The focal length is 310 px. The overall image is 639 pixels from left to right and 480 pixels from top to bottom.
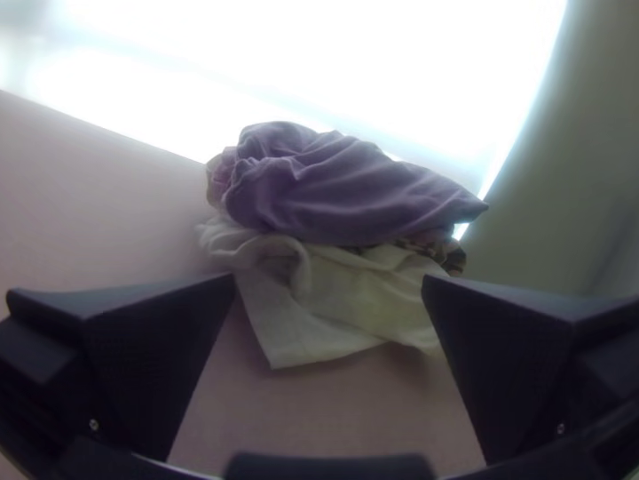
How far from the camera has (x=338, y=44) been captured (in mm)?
546

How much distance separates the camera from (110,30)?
18.25 inches

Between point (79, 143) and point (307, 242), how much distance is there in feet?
1.421

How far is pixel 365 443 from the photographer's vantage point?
195 mm

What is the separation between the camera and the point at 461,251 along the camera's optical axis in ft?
1.171

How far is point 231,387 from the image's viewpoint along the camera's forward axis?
200 millimetres

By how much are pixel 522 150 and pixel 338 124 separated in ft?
1.724

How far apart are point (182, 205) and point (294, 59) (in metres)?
0.401

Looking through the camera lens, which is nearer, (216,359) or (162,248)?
(216,359)

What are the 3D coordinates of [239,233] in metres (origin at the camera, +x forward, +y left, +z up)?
(0.250, 0.067, 0.005)

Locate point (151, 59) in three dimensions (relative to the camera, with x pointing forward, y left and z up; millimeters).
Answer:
(517, 385, 389)

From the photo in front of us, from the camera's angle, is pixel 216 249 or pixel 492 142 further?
pixel 492 142

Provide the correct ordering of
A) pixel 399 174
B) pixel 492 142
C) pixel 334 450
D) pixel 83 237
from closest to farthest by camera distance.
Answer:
pixel 334 450
pixel 83 237
pixel 399 174
pixel 492 142

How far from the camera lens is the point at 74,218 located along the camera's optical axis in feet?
0.824

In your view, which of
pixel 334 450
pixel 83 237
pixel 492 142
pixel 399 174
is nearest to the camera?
pixel 334 450

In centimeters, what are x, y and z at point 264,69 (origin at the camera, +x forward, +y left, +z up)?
(56.3, 12.1, 35.4)

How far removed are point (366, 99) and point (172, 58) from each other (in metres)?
0.449

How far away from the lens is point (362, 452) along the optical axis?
0.187 m

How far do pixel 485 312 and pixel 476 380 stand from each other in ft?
0.070

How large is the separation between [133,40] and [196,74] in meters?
0.197

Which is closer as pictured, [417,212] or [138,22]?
[417,212]

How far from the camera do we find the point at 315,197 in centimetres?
25.9

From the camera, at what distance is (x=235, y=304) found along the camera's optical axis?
0.272 metres
